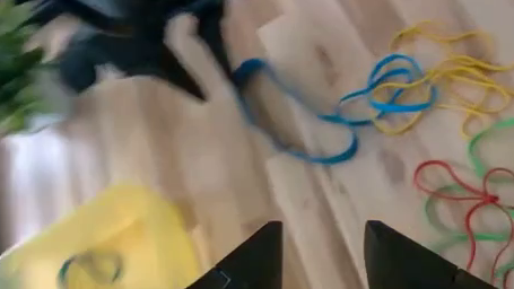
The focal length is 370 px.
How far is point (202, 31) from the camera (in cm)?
28.7
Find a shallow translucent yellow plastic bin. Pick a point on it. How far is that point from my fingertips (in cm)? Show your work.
Where the fingertips would meet: at (331, 240), depth ≈ 11.0 cm
Shallow translucent yellow plastic bin: at (128, 224), depth ≈ 39.5 cm
Forward = object depth − fingertip depth = 39.5 − 11.0 = 28.5 cm
Right of the fingertips ≈ -19.3 cm
Down from the fingertips ≈ 3.2 cm
Straight-line distance = √(forward² + right² + down²) = √(28.5² + (-19.3)² + 3.2²) = 34.6 cm
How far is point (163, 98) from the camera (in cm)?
42.0
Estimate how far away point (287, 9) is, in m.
0.391
